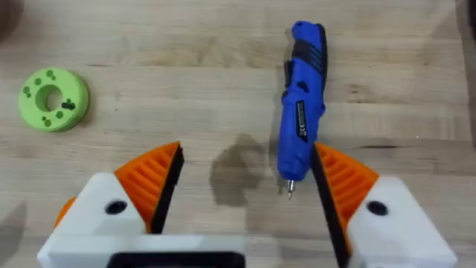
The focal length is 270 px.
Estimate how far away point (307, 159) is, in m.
0.32
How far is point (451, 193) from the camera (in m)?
0.35
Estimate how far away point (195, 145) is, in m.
0.37
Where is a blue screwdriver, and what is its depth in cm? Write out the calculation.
Pixel: (306, 67)
Opposite edges: (297, 181), (309, 22)
Span in pixels = sqrt((309 - 297)**2 + (181 - 22)**2) = 159 px
Real span ~ 20.1 cm
Distance from the camera = focal length * real span / span in pixels = 270 * 20.1 / 159 = 34.1 cm
